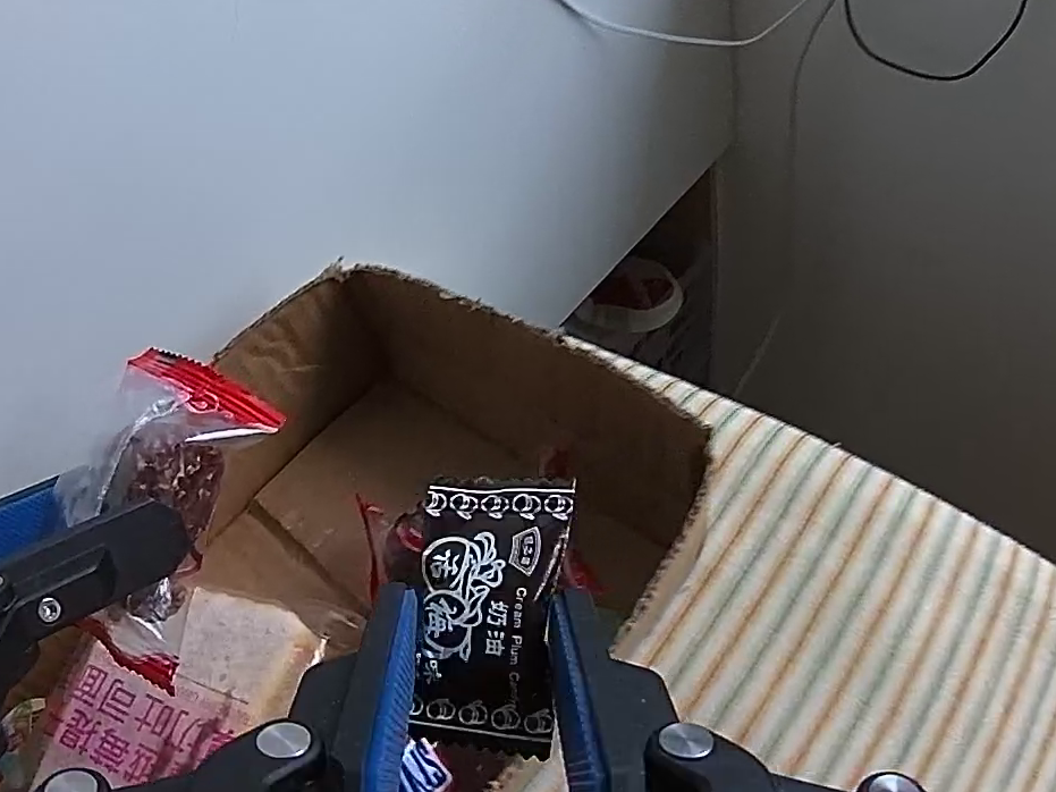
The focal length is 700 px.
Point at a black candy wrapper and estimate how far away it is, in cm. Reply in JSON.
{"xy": [497, 540], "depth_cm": 12.2}
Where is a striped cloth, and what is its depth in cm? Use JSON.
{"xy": [850, 628], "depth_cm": 19.1}
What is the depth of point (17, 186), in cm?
19.0
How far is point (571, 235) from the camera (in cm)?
45.3
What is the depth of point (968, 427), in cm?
57.9
